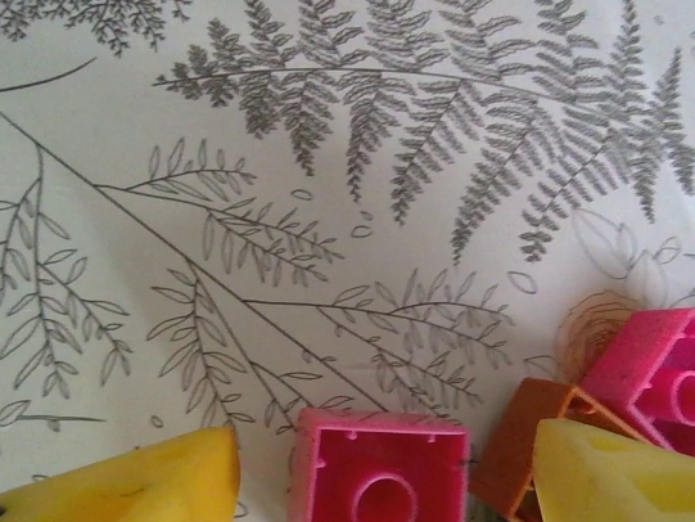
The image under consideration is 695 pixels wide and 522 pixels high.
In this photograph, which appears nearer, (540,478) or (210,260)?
(540,478)

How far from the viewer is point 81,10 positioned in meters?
0.12

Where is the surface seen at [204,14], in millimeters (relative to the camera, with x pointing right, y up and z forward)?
(-34, 59, 122)

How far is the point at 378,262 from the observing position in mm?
124

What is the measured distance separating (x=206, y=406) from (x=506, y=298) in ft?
0.26

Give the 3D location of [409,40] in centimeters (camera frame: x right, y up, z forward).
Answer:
(1.7, 5.9, 13.4)

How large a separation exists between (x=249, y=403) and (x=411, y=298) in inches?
1.79

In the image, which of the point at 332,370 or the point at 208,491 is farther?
the point at 332,370

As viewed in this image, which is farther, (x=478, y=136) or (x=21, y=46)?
(x=478, y=136)

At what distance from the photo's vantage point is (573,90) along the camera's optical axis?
146 mm

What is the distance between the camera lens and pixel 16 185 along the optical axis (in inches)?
4.23

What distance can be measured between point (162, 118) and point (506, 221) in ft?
0.29

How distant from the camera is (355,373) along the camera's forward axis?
119 millimetres

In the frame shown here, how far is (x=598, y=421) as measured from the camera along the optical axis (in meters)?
0.11

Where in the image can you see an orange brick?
(527, 453)

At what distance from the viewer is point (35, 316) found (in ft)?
0.34

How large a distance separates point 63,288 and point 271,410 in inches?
2.00

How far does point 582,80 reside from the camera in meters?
0.15

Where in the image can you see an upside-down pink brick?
(378, 496)
